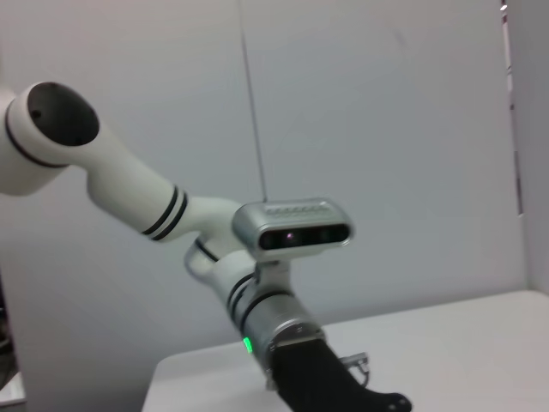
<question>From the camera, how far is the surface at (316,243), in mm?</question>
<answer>The camera's distance to the surface at (316,243) comes out to 490 millimetres.</answer>
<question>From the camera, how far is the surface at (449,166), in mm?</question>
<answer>The camera's distance to the surface at (449,166) comes out to 902 millimetres.</answer>
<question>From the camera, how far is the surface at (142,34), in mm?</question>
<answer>The camera's distance to the surface at (142,34) comes out to 798 millimetres.</answer>
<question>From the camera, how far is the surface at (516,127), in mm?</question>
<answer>The camera's distance to the surface at (516,127) comes out to 905 millimetres.</answer>
